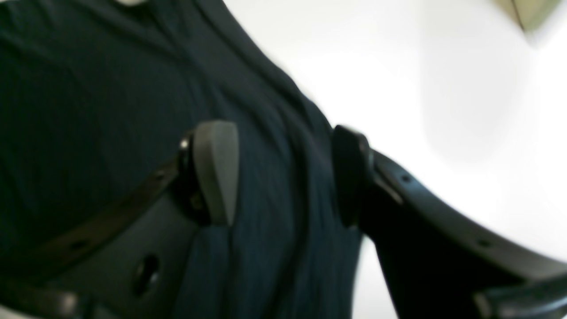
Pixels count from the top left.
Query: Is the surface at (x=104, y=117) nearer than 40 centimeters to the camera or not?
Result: yes
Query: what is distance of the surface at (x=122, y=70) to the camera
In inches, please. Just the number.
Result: 9.1
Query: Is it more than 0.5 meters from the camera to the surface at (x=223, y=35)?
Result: no
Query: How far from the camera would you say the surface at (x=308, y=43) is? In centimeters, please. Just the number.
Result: 27.0
